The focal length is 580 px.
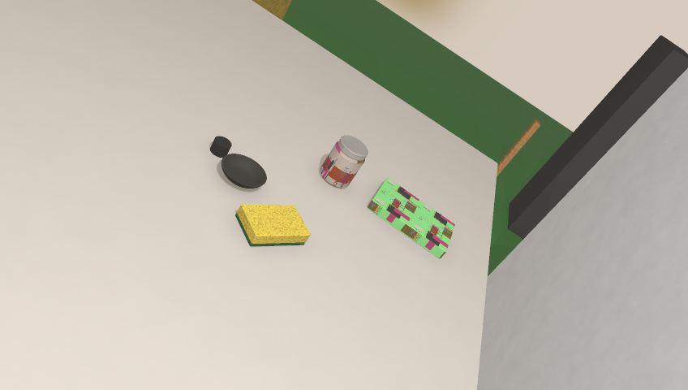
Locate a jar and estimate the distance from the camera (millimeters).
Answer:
[344, 162], 1186 millimeters

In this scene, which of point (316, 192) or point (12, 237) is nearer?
point (12, 237)

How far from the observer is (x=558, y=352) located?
4.230 ft

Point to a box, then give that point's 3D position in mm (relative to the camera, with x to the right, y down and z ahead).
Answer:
(412, 218), at (146, 49, 1245)

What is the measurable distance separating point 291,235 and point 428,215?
1.322 feet

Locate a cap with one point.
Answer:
[221,146]

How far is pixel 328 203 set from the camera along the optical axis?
1.171m

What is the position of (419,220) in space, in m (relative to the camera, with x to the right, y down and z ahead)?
(0.161, 0.055, 1.251)

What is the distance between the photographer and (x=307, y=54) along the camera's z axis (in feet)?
5.490

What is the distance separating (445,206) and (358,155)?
0.337 m

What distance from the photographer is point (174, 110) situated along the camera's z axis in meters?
1.141

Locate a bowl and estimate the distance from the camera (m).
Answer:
(243, 171), 1.102 m

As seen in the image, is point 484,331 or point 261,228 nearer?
point 261,228

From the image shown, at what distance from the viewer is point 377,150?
4.758ft

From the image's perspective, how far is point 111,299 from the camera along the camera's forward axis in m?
0.759

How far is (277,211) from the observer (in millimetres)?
1021

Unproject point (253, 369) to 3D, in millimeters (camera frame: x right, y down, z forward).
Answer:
(-123, 236, 790)

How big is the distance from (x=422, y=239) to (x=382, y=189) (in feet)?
0.461

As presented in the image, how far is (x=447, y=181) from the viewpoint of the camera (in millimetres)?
1520

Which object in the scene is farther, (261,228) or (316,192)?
(316,192)

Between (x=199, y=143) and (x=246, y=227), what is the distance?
22.8cm
